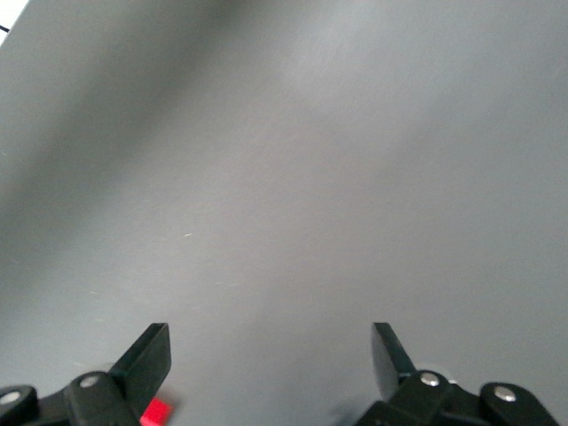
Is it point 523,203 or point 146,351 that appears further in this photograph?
point 523,203

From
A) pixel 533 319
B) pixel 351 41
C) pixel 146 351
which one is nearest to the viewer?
pixel 146 351

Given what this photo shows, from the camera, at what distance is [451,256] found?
15.73 inches

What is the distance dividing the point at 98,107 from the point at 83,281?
214 mm

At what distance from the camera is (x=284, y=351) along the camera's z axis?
1.395 ft

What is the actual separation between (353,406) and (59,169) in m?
0.466

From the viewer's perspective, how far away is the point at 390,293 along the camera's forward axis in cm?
40.9

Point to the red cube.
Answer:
(157,414)

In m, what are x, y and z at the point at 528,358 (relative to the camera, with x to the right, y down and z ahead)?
(0.291, 0.173, 0.409)

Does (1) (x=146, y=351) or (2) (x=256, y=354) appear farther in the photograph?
(2) (x=256, y=354)

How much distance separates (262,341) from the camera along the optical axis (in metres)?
0.425

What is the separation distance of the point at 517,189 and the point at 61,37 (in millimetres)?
549

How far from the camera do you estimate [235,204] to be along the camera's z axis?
0.406m

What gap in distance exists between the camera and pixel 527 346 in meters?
0.407

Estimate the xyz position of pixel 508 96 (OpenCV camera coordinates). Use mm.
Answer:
(246, -131, 376)

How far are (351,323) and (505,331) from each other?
184 mm

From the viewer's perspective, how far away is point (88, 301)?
431 millimetres

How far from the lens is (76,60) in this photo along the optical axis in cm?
39.3
